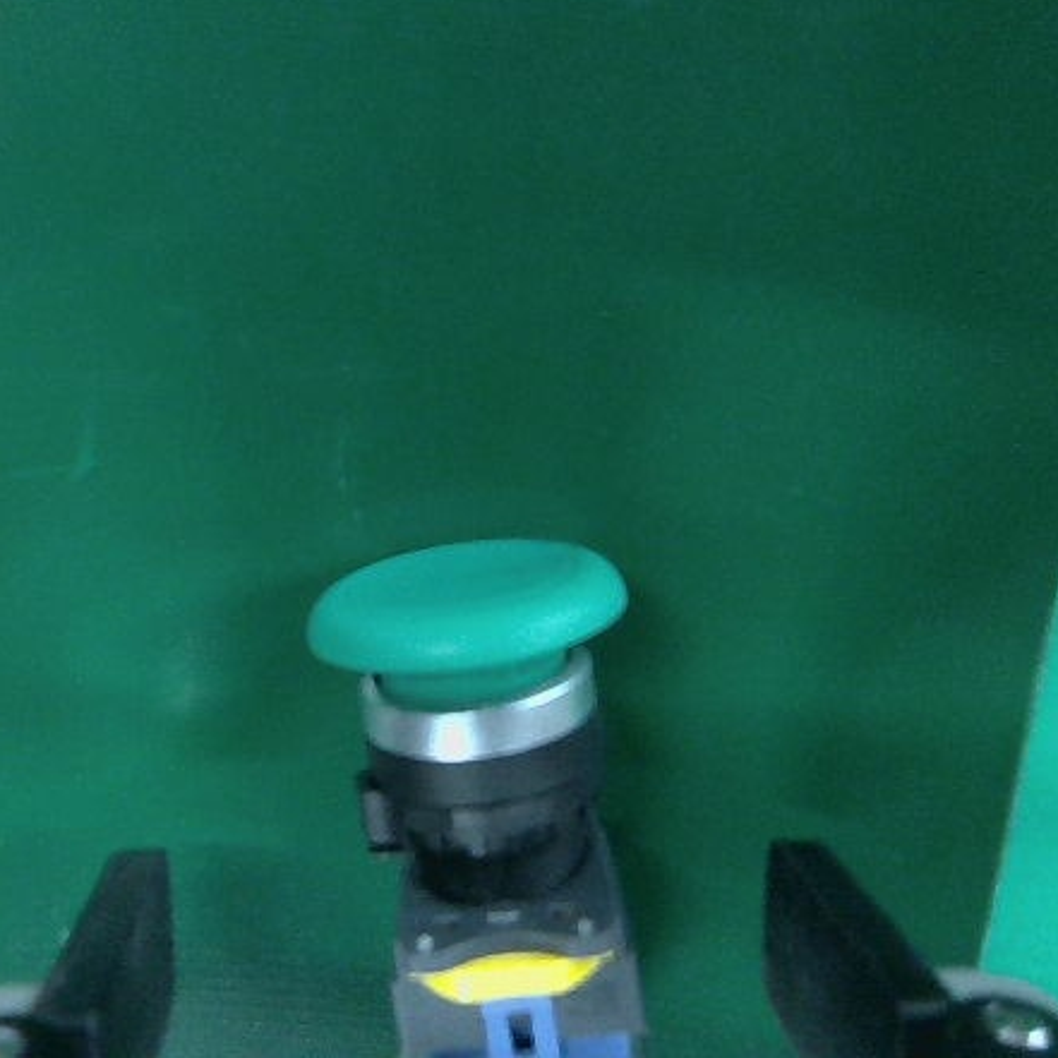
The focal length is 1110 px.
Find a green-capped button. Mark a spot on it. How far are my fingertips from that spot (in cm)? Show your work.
Where the fingertips would meet: pixel (465, 891), depth: about 16.0 cm
Green-capped button: pixel (469, 624), depth: about 13.5 cm
Ahead = object depth - fingertip depth = 13.5 - 16.0 = -2.5 cm
Right of the fingertips: about -0.1 cm
Down from the fingertips: about -4.2 cm
Straight-line distance = sqrt(ahead^2 + right^2 + down^2) = sqrt((-2.5)^2 + (-0.1)^2 + (-4.2)^2) = 4.9 cm
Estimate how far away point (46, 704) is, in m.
0.154
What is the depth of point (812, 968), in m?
0.133
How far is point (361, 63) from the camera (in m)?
0.138
